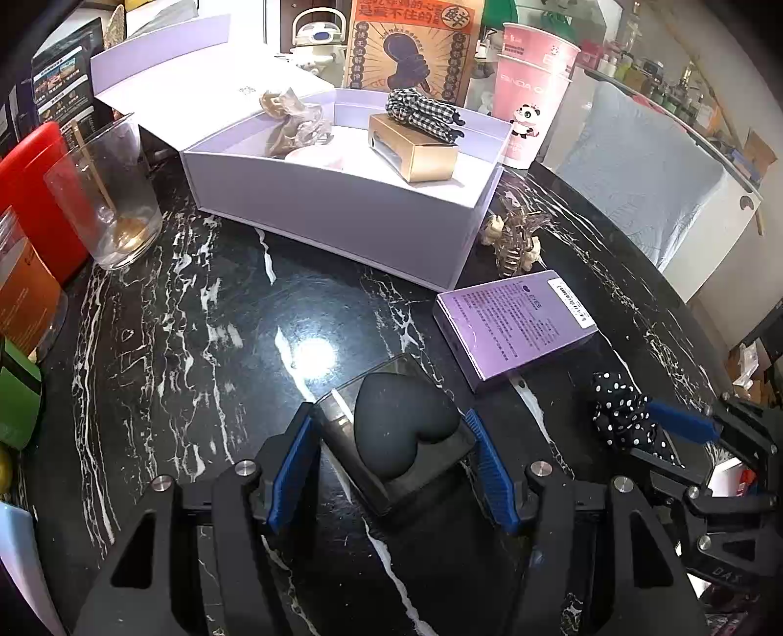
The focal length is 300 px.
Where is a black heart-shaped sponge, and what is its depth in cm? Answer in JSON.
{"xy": [398, 411], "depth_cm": 8.9}
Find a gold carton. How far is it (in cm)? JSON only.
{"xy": [420, 157], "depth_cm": 21.1}
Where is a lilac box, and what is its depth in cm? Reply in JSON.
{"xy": [498, 325], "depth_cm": 14.1}
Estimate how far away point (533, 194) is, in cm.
26.2
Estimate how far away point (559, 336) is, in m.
0.14
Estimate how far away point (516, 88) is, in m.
0.21
